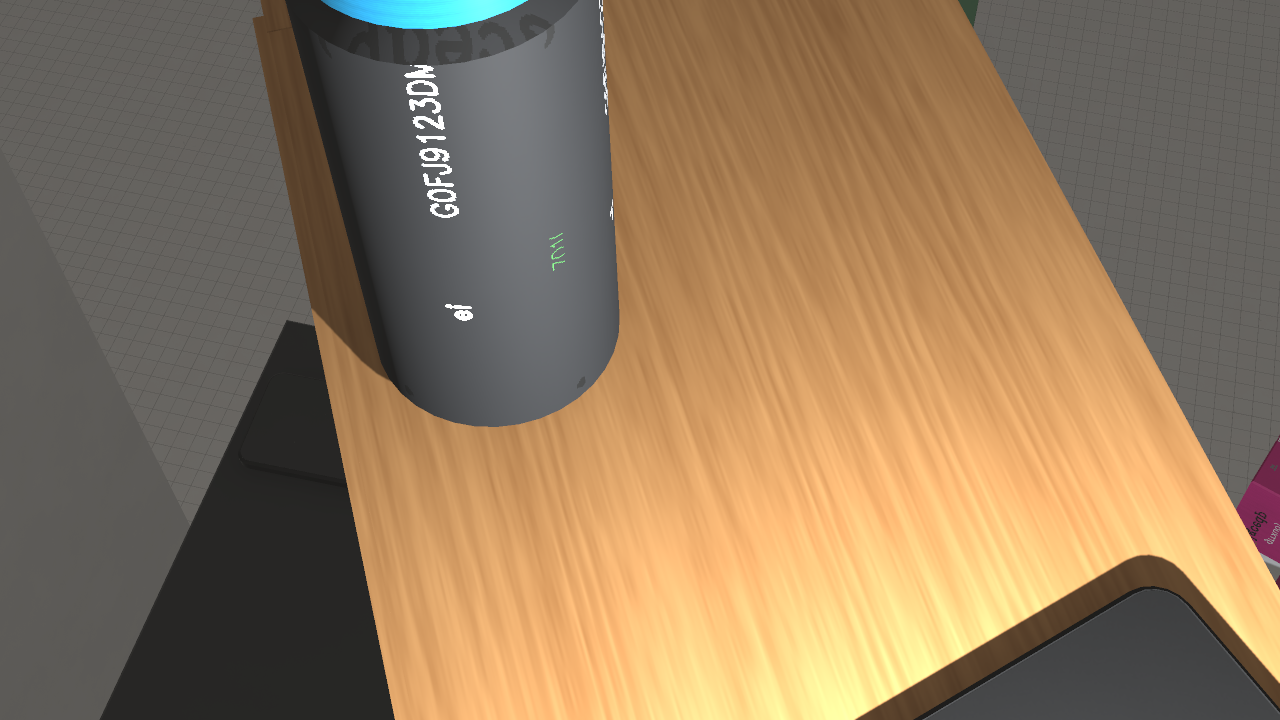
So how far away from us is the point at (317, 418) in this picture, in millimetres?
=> The distance between the lens and the point at (317, 418) is 1065 mm.
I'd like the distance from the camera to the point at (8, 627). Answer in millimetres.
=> Judging by eye, the point at (8, 627) is 1192 mm from the camera.
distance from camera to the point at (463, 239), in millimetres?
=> Judging by eye, the point at (463, 239) is 358 mm from the camera.
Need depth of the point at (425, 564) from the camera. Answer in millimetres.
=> In camera coordinates, the point at (425, 564) has a depth of 406 mm.
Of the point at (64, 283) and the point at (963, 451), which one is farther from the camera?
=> Comparing the point at (64, 283) and the point at (963, 451), the more distant object is the point at (64, 283).
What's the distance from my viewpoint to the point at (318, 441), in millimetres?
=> The z-distance from the camera to the point at (318, 441) is 1055 mm.
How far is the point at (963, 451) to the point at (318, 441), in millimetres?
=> In the real scene, the point at (963, 451) and the point at (318, 441) are separated by 695 mm, point to point.
